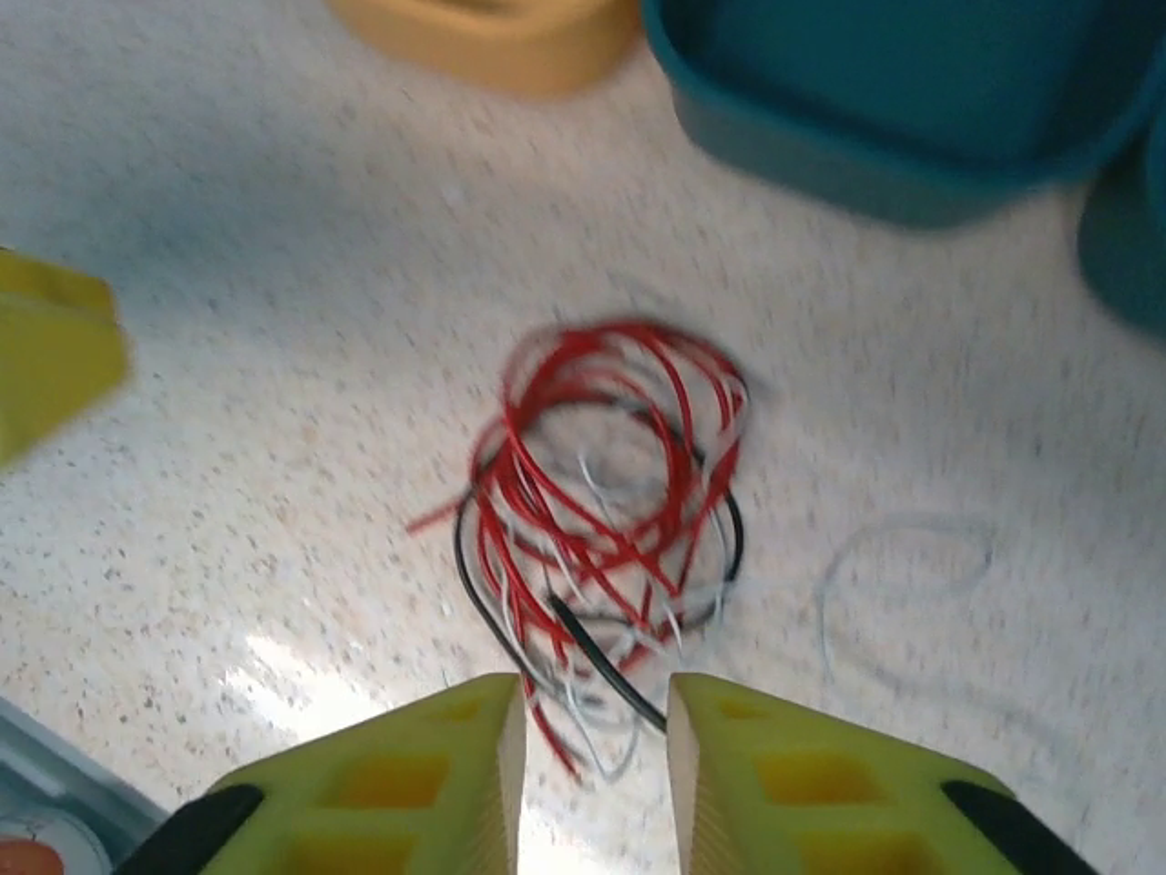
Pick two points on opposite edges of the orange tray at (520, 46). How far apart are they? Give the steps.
Real span: about 10.8 cm
Opposite edges: (378, 49), (629, 49)
Apparent span = 629 - 378 = 251 px
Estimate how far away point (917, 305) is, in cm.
27.4
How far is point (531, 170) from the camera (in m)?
0.30
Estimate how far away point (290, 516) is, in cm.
29.7
